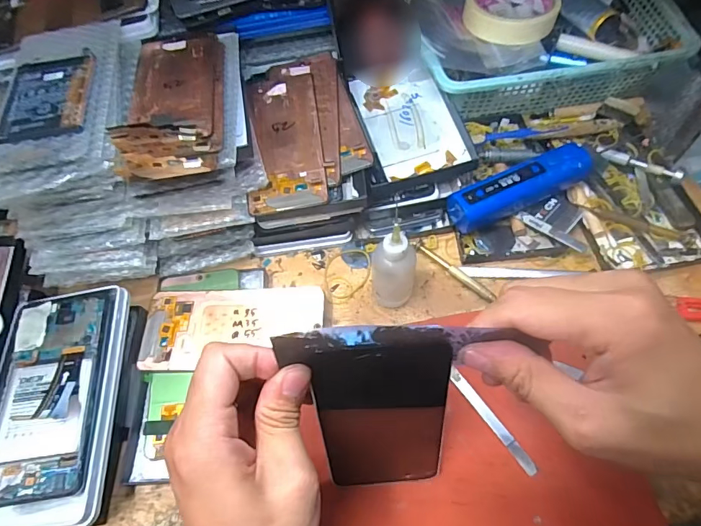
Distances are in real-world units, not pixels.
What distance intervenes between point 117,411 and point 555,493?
0.333 m

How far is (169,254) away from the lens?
40.5cm

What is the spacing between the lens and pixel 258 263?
16.95 inches

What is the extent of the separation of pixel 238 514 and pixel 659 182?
45.6 centimetres

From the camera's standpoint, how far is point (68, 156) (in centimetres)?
31.1

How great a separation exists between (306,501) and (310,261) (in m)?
0.249

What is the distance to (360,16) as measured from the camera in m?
0.420

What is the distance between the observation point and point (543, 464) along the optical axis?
322 millimetres

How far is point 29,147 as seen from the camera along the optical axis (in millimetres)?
315

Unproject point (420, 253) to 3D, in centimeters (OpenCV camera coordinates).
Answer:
(6.7, -0.9, 42.0)

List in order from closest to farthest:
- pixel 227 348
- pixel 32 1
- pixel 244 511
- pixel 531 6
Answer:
pixel 244 511, pixel 227 348, pixel 32 1, pixel 531 6

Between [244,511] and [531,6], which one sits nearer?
[244,511]

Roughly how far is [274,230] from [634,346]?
0.304 m

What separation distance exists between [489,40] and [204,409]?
435 mm

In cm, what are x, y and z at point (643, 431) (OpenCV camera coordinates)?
(11.9, 6.8, 17.8)

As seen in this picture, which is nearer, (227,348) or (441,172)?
(227,348)

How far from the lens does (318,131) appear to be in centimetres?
40.1

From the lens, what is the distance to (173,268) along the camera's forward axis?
41.3 cm

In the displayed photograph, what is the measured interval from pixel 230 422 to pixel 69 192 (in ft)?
0.794

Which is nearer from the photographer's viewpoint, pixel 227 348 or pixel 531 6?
pixel 227 348

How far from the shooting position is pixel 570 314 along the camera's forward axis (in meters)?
0.186

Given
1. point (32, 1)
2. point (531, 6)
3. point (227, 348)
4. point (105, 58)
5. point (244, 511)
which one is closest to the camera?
point (244, 511)

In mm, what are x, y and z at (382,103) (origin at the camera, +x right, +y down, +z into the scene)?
(34, -168, 460)
